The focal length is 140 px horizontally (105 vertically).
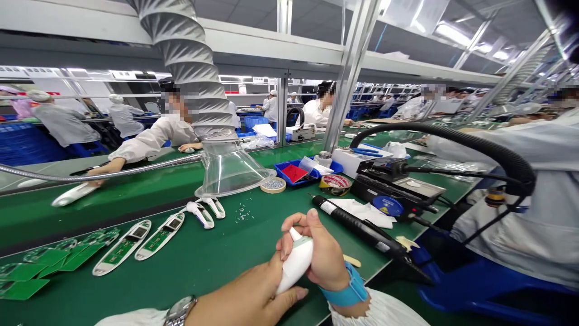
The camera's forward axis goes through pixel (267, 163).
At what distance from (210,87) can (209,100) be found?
2.7 centimetres

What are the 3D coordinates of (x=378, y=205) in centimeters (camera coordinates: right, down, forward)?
(28.4, 14.1, 36.1)

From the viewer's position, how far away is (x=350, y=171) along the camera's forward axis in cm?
50.9

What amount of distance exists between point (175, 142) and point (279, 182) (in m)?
0.82

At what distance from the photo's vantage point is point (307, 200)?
1.346 feet

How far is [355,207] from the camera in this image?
375mm

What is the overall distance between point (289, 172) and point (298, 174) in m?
0.04

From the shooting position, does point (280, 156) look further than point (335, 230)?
Yes

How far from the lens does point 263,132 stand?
1.03 meters

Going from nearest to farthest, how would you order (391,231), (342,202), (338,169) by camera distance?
(391,231) → (342,202) → (338,169)

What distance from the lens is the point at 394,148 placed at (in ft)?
1.78

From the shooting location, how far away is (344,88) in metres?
0.42

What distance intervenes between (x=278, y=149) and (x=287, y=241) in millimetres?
768

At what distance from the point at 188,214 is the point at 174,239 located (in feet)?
0.23

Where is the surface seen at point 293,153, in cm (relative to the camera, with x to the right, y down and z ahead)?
(19.9, -9.8, 105.7)

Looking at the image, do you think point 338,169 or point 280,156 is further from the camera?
point 280,156

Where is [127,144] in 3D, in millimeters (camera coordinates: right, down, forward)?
(-623, -113, 631)

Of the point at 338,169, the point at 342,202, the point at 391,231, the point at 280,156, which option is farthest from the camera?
the point at 280,156

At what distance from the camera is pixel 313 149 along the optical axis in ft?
3.88

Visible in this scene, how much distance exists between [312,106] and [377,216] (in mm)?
1303

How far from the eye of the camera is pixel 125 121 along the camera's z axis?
253.8cm

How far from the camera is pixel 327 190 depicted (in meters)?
0.43
